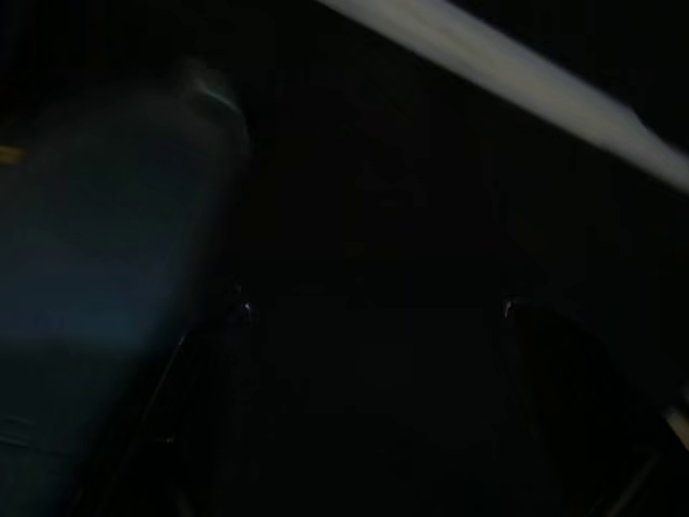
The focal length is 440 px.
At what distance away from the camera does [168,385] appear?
71 mm

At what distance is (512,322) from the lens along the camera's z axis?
102 millimetres

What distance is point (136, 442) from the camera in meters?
0.062

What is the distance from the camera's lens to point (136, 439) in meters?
0.063

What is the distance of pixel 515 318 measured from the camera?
0.102m

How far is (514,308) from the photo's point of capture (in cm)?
10.4
